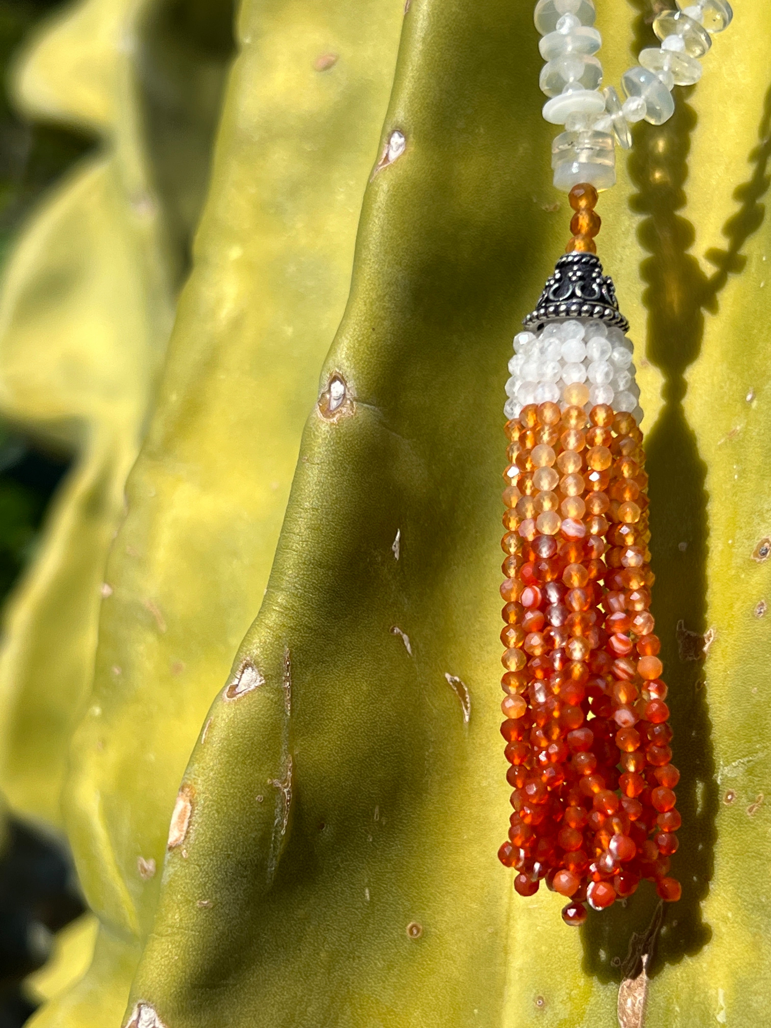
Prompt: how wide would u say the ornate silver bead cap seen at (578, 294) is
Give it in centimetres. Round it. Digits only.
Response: 1

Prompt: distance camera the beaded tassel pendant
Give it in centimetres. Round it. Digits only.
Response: 18

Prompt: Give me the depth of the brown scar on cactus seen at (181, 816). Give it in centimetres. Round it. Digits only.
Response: 18

